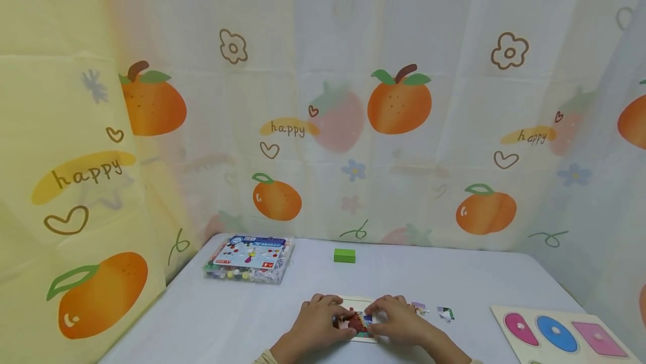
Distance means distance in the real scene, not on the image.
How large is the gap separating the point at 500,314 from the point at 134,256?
78.5 cm

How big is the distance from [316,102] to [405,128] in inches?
9.11

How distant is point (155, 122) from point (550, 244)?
114.8cm

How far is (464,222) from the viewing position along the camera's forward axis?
2.366ft

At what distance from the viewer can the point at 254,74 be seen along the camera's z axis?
0.578 m

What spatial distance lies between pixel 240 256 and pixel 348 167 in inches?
15.80

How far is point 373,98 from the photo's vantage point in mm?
571

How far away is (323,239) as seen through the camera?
31.22 inches

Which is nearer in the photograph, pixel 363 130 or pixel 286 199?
pixel 363 130

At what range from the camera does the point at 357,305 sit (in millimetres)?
572

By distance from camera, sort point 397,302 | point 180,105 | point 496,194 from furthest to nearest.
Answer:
point 496,194 → point 180,105 → point 397,302

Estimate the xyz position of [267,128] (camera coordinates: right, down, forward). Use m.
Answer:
(-0.160, -0.153, 0.633)

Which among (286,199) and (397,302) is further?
(286,199)

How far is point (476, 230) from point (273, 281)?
23.84 inches

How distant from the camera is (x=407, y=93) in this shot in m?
0.569

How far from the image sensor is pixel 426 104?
0.580 meters

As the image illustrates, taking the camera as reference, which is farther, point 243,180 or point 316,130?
point 243,180

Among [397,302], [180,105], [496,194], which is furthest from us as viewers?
[496,194]

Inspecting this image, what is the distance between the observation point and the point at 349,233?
0.763 metres

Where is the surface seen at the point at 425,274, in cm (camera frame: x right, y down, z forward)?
(26.2, 27.9, 66.1)

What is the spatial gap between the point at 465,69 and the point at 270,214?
668mm

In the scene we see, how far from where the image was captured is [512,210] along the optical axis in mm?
690

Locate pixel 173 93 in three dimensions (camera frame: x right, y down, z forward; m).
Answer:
(-0.361, -0.226, 0.564)
